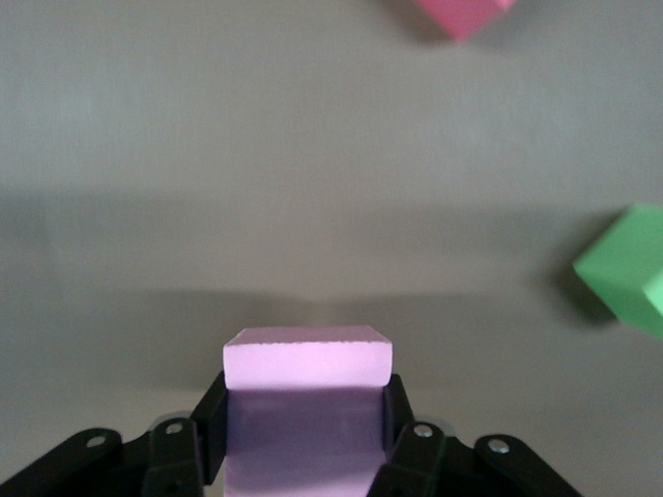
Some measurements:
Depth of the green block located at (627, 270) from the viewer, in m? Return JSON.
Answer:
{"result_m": 0.237}
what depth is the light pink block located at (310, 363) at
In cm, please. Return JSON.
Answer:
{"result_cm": 13.6}
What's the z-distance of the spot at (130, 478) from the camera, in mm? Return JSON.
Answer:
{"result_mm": 103}
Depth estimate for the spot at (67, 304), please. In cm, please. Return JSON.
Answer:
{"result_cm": 25.1}
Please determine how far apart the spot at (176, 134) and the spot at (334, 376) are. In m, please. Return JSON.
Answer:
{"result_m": 0.176}
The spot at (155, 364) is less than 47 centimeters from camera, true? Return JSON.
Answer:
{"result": true}
